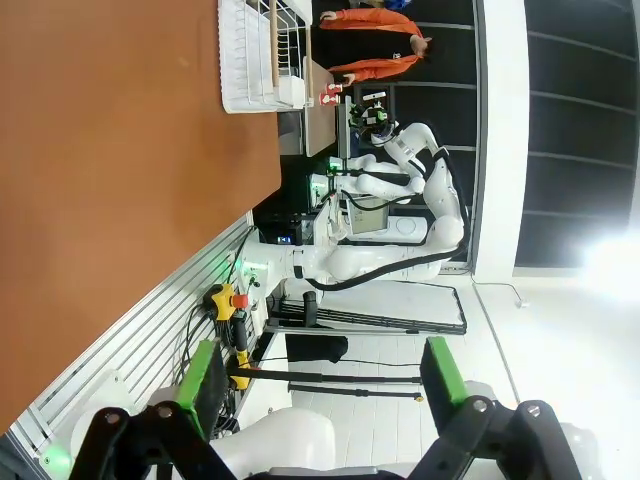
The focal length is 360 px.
Operator: Where along the depth axis is the surface at <323, 206>, counting from the camera, in feet? Tell me briefly.
Robot: The depth of the surface at <323, 206> is 8 feet.
Operator: I'm trying to figure out if the surface at <299, 171> or the surface at <517, 57> is closer to the camera. Which? Answer in a sentence.
Robot: Of the surface at <299, 171> and the surface at <517, 57>, nearest the camera position is the surface at <299, 171>.
Operator: Could you estimate how far the surface at <412, 219> is from the camera, in feet? Tell me briefly.
Robot: The surface at <412, 219> sits 13 feet from the camera.
